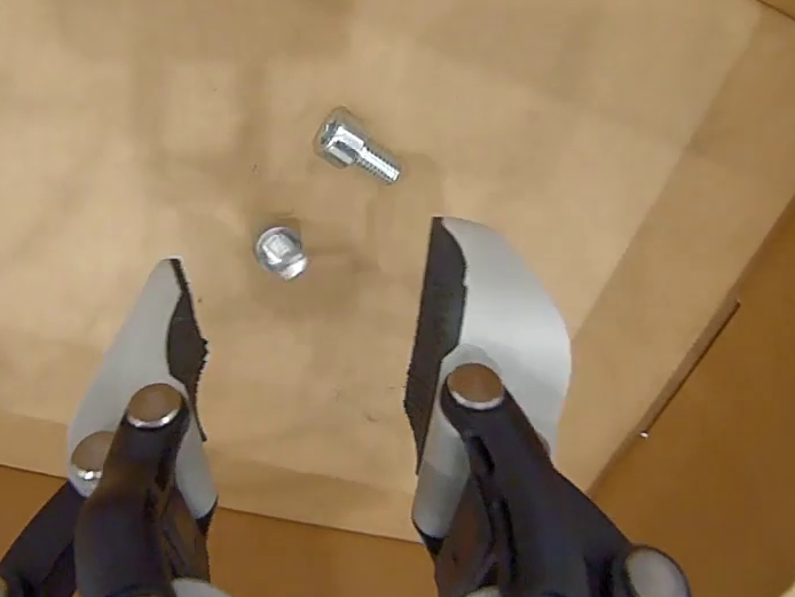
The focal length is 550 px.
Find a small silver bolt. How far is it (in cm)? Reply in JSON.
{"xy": [345, 144], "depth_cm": 13.1}
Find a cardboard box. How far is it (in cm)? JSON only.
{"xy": [14, 1], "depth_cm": 12.3}
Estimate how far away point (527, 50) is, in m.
0.129
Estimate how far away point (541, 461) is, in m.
0.078
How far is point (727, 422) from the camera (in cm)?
15.3
